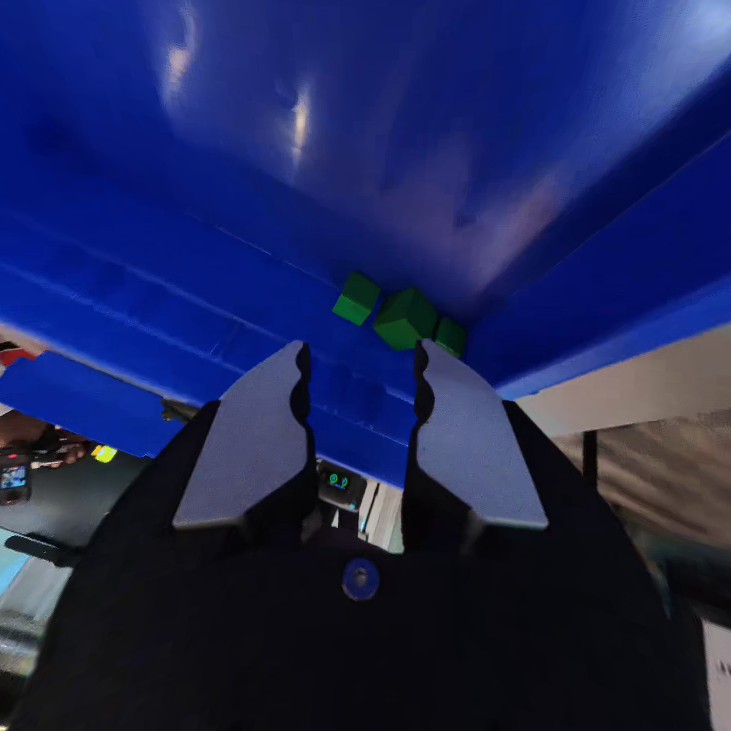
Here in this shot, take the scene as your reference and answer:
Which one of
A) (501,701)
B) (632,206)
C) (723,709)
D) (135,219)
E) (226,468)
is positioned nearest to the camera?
(501,701)

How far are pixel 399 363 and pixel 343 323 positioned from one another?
1.72 inches

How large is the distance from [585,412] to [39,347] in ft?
2.616

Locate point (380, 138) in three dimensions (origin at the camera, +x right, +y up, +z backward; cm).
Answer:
(0.6, 8.8, -11.9)

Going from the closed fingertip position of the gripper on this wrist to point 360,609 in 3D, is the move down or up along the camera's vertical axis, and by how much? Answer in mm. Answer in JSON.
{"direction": "down", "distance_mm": 46}

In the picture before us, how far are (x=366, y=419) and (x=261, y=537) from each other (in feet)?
0.394

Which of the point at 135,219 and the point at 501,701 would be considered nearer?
the point at 501,701

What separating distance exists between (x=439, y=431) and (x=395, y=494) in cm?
345.4

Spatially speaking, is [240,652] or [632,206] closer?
[240,652]

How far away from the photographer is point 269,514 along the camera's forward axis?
6.5 centimetres

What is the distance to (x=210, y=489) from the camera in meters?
0.067

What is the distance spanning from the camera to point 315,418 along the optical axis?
176 mm

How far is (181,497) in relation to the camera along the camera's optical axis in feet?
0.214

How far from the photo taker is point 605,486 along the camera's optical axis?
2246mm

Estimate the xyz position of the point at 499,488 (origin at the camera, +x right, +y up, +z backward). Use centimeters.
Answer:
(2.9, -2.7, -6.7)

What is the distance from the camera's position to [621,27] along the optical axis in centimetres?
7.9

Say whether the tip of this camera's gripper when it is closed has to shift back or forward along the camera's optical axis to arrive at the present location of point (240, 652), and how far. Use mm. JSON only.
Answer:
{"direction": "back", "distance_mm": 102}

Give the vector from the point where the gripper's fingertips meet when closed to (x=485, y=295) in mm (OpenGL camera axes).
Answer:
(66, 28, -22)

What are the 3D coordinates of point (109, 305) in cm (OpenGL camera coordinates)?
(-13.6, 3.2, -16.3)

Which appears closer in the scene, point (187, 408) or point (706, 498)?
point (187, 408)

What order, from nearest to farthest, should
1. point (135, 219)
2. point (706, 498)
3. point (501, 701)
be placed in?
point (501, 701)
point (135, 219)
point (706, 498)

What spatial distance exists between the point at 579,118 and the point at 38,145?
0.255 meters

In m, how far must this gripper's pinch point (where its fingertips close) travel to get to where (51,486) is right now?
3.975

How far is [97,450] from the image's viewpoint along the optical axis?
2905 millimetres

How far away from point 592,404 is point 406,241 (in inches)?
7.20

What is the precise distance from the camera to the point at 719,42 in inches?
2.96

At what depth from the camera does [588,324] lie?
0.110 meters
